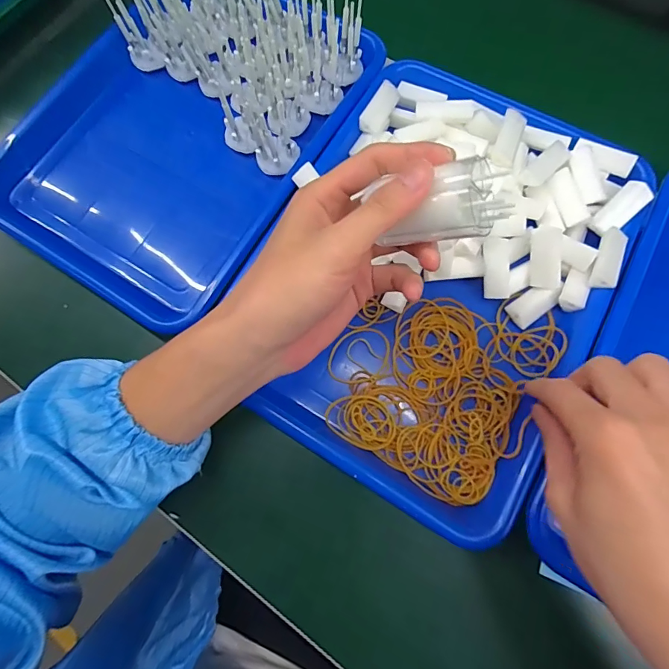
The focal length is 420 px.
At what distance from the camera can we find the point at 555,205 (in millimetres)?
334

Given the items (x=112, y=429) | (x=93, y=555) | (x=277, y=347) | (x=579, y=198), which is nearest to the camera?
(x=277, y=347)

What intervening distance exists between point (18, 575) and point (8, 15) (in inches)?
20.10

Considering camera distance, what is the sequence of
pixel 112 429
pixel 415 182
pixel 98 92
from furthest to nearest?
pixel 98 92
pixel 112 429
pixel 415 182

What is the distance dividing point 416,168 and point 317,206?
5.7 cm

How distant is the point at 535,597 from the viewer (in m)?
0.360

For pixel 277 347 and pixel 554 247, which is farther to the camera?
pixel 554 247

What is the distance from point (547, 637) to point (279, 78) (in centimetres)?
49.1

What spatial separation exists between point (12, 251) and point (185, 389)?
34.1cm

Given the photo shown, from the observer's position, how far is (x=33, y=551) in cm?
26.6

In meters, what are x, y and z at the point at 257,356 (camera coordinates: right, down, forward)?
(-0.041, 0.010, 0.222)

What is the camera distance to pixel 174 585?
1.453 feet

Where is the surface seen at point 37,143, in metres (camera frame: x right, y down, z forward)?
(-0.276, -0.179, 0.363)

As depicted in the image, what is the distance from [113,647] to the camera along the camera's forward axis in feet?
1.091

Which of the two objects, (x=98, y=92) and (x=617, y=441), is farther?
(x=98, y=92)

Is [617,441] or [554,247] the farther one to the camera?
[554,247]

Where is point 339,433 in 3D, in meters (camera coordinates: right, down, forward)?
(0.003, 0.069, 0.320)

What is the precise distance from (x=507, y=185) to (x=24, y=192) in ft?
1.400

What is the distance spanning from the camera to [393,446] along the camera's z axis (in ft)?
1.036

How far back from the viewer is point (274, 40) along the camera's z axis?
1.112 feet

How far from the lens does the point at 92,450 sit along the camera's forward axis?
0.805 ft

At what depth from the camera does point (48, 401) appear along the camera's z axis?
0.859 ft

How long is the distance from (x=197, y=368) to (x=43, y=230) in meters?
0.265
